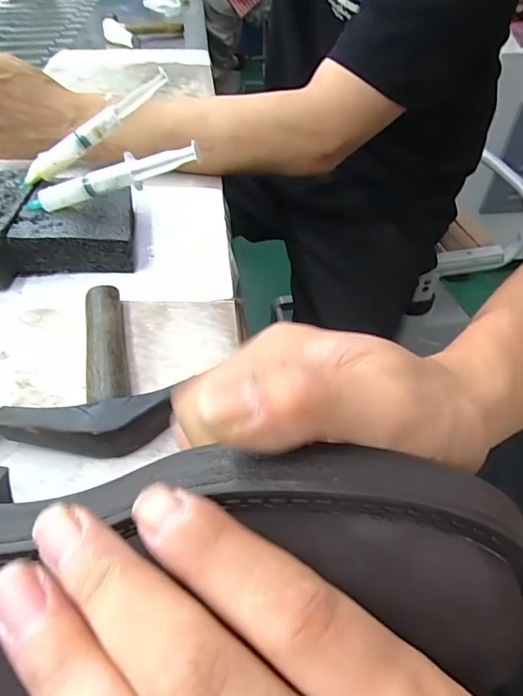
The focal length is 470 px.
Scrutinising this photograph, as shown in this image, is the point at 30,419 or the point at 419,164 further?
the point at 419,164

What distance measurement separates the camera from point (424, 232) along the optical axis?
75.0cm

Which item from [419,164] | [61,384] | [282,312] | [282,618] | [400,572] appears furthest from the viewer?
[282,312]

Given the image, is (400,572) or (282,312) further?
(282,312)

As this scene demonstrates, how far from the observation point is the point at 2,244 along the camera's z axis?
1.122 ft

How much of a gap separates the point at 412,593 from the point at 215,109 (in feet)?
1.469

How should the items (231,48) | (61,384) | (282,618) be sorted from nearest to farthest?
(282,618), (61,384), (231,48)

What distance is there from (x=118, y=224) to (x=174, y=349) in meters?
0.119

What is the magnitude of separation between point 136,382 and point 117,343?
0.027 meters

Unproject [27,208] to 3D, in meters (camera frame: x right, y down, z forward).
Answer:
(-0.186, -0.111, 0.372)

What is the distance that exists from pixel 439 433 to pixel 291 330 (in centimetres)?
6.5

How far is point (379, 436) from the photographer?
0.476 feet

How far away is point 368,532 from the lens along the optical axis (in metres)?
0.132

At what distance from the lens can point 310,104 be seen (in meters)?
0.447

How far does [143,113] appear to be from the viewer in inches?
16.64

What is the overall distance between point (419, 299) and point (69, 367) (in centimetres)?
73.1

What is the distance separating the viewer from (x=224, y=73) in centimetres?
239.5

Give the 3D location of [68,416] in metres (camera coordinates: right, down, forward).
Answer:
(-0.103, 0.036, 0.249)

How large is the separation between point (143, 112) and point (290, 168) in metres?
0.150

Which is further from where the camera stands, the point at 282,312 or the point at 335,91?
the point at 282,312

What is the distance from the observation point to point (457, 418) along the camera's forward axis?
0.526ft

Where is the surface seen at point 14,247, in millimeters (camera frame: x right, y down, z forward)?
(-183, -74, 347)

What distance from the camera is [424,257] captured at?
755mm
